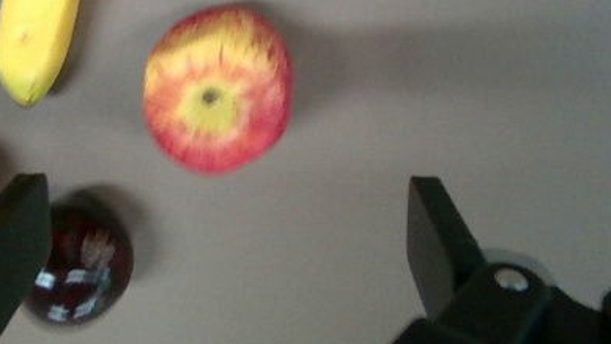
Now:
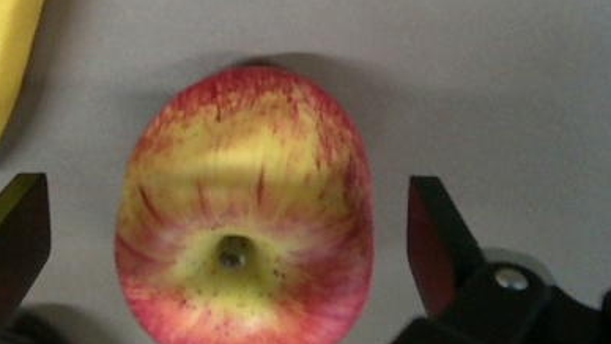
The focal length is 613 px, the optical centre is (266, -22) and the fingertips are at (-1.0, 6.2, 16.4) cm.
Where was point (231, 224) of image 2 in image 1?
[207, 78]
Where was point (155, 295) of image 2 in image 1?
[169, 123]
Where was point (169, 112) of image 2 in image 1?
[169, 32]
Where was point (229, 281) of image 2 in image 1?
[208, 112]
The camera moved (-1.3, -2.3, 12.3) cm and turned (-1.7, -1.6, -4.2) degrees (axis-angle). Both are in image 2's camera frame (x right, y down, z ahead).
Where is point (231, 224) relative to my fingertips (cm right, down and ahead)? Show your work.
In image 1: (207, 78)
Lens distortion: small
Without the rotation = (207, 78) rotated by (1.7, 1.6, 4.2) degrees = (218, 55)
Parallax in y = 55 − 224 = -169 px
Pixels from centre = 55 − (-22) = 77 px
Depth = (focal length × move down − pixels from centre × move ahead) / parallax = (613 × (-2.3) − 77 × 12.3) / (-169) = (-1409.9 − 947.1) / (-169) = -2357 / (-169) = 13.9 cm
Right of the camera = (x − centre x) × depth / focal length = (231 − 266) × 13.9 / 613 = -0.8 cm
Down from the camera = (y − centre y) × depth / focal length = (224 − (-22)) × 13.9 / 613 = 5.6 cm
From the fingertips = (right, down, depth) − fingertips = (-0.8, 5.6, 13.9) − (-1.0, 6.2, 16.4) = (0.2, -0.6, -2.5) cm
Would closing now pinch that exact spot? yes
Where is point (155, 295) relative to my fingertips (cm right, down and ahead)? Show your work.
In image 1: (169, 123)
Lens distortion: small
Without the rotation = (169, 123) rotated by (1.7, 1.6, 4.2) degrees = (177, 97)
Parallax in y = 97 − 295 = -198 px
Pixels from centre = 97 − (-22) = 119 px
Depth = (focal length × move down − pixels from centre × move ahead) / parallax = (613 × (-2.3) − 119 × 12.3) / (-198) = (-1409.9 − 1463.7) / (-198) = -2873.6 / (-198) = 14.5 cm
Right of the camera = (x − centre x) × depth / focal length = (155 − 266) × 14.5 / 613 = -2.6 cm
Down from the camera = (y − centre y) × depth / focal length = (295 − (-22)) × 14.5 / 613 = 7.5 cm
From the fingertips = (right, down, depth) − fingertips = (-2.6, 7.5, 14.5) − (-1.0, 6.2, 16.4) = (-1.6, 1.3, -1.9) cm
Would closing now pinch that exact spot? maybe
